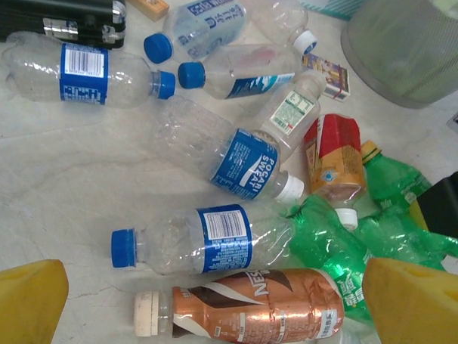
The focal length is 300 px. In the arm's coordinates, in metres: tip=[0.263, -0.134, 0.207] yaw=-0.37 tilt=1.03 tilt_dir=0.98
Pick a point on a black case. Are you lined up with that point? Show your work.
Black case: at (74, 11)
Spot straight below the gripper: (142, 312)
Offset right in the picture ≈ -0.103 m
Offset up in the picture ≈ 0.265 m
Picture right, in the arm's axes = (cos(yaw), sin(yaw)) = (cos(-0.37), sin(-0.37)) = (0.932, -0.362)
Picture up, in the arm's axes = (-sin(yaw), cos(yaw)) = (0.362, 0.932)
Move = offset right × picture right + offset up × picture up = -0.103 × (0.932, -0.362) + 0.265 × (0.362, 0.932) = (0.000, 0.284) m
Target = tip + move = (0.263, -0.134) + (0.000, 0.284) = (0.263, 0.150) m
Length of the move = √(0.000² + 0.284²) = 0.284 m
Lined up (within 0.02 m)? 0.284 ≥ 0.02, so no
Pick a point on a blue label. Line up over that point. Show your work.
Blue label: at (249, 164)
Spot straight below the gripper: (142, 312)
Offset right in the picture ≈ 0.080 m
Offset up in the picture ≈ 0.123 m
Picture right, in the arm's axes = (cos(yaw), sin(yaw)) = (cos(-0.37), sin(-0.37)) = (0.932, -0.362)
Picture up, in the arm's axes = (-sin(yaw), cos(yaw)) = (0.362, 0.932)
Move = offset right × picture right + offset up × picture up = 0.080 × (0.932, -0.362) + 0.123 × (0.362, 0.932) = (0.119, 0.086) m
Target = tip + move = (0.263, -0.134) + (0.119, 0.086) = (0.382, -0.048) m
Length of the move = √(0.119² + 0.086²) = 0.147 m
Lined up already (within 0.02 m)? 0.147 ≥ 0.02, so no
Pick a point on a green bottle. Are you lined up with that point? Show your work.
Green bottle: at (396, 183)
Spot straight below the gripper: (142, 312)
Offset right in the picture ≈ 0.274 m
Offset up in the picture ≈ 0.137 m
Picture right, in the arm's axes = (cos(yaw), sin(yaw)) = (cos(-0.37), sin(-0.37)) = (0.932, -0.362)
Picture up, in the arm's axes = (-sin(yaw), cos(yaw)) = (0.362, 0.932)
Move = offset right × picture right + offset up × picture up = 0.274 × (0.932, -0.362) + 0.137 × (0.362, 0.932) = (0.305, 0.028) m
Target = tip + move = (0.263, -0.134) + (0.305, 0.028) = (0.568, -0.106) m
Length of the move = √(0.305² + 0.028²) = 0.306 m
Lined up (within 0.02 m)? 0.306 ≥ 0.02, so no
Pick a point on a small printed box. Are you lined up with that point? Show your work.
Small printed box: at (338, 90)
Spot straight below the gripper: (142, 312)
Offset right in the picture ≈ 0.255 m
Offset up in the picture ≈ 0.302 m
Picture right, in the arm's axes = (cos(yaw), sin(yaw)) = (cos(-0.37), sin(-0.37)) = (0.932, -0.362)
Picture up, in the arm's axes = (-sin(yaw), cos(yaw)) = (0.362, 0.932)
Move = offset right × picture right + offset up × picture up = 0.255 × (0.932, -0.362) + 0.302 × (0.362, 0.932) = (0.347, 0.189) m
Target = tip + move = (0.263, -0.134) + (0.347, 0.189) = (0.610, 0.055) m
Length of the move = √(0.347² + 0.189²) = 0.395 m
Lined up (within 0.02 m)? 0.395 ≥ 0.02, so no
